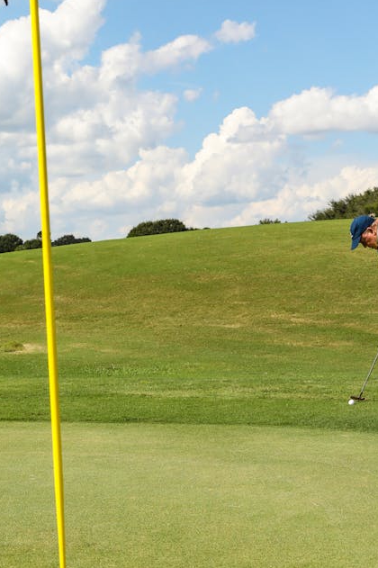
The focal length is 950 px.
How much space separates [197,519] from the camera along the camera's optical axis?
514 centimetres

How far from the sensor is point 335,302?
31.0 m

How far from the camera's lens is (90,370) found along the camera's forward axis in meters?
18.2

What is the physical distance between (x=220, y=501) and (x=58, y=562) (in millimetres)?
1354

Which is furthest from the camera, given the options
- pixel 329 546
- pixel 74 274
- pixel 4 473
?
pixel 74 274

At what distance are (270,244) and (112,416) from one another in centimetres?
3061

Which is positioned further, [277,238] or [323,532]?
[277,238]

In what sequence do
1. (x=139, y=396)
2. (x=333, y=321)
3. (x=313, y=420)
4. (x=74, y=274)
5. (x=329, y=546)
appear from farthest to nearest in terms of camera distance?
(x=74, y=274)
(x=333, y=321)
(x=139, y=396)
(x=313, y=420)
(x=329, y=546)

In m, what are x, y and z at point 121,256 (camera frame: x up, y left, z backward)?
(1.15, 2.84, -40.23)

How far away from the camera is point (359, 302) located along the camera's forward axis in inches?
1213

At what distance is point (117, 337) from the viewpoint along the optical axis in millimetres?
27734

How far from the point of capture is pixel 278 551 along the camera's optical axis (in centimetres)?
454

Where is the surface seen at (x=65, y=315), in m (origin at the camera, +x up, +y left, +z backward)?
(-1.02, 4.07, -31.43)

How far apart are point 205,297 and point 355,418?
2303cm

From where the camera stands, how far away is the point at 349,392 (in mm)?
12377

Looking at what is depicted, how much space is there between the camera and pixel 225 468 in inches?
262

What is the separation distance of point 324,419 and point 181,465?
3.05 m

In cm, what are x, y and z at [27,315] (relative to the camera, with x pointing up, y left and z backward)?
(-104, 542, -3208)

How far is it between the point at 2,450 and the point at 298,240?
3368 centimetres

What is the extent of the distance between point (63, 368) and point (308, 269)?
17.7 metres

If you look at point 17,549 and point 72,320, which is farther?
point 72,320

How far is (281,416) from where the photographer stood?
32.3ft

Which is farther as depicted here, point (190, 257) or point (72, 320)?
point (190, 257)
